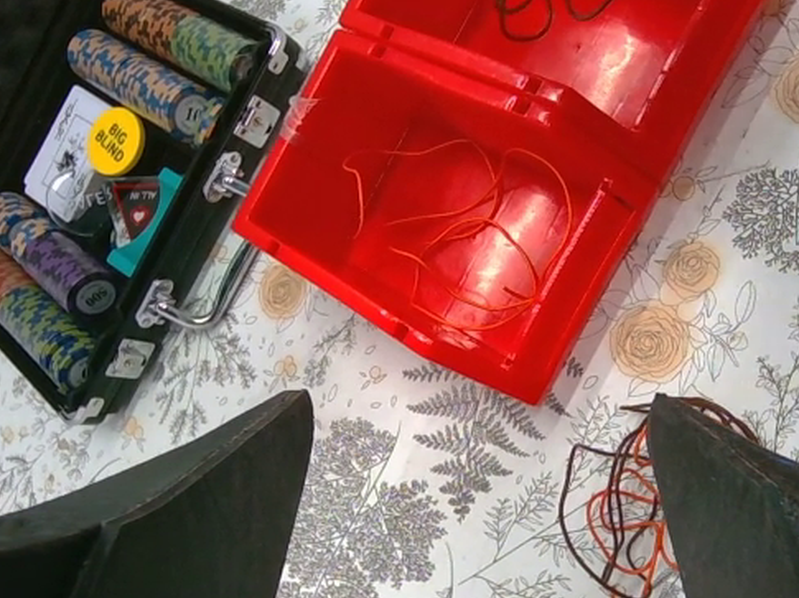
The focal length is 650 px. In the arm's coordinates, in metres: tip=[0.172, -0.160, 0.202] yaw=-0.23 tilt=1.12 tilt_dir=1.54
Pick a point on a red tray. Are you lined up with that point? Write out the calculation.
Red tray: pixel (643, 68)
Spot straight below the gripper: (626, 438)
Gap right in the image ≈ 0.017 m
Gap up in the image ≈ 0.193 m
Image right, in the arm's axes = (cos(yaw), sin(yaw)) = (cos(-0.23), sin(-0.23)) = (0.974, -0.228)
Image up, in the arm's axes = (-sin(yaw), cos(yaw)) = (0.228, 0.974)
Move = gap right * image right + gap up * image up = 0.017 * (0.974, -0.228) + 0.193 * (0.228, 0.974) = (0.061, 0.184) m
Target = tip + move = (0.172, -0.160) + (0.061, 0.184) = (0.233, 0.024) m
Distance to move = sqrt(0.061^2 + 0.184^2) = 0.194 m
Lined up (within 0.02 m)? 0.194 >= 0.02, so no
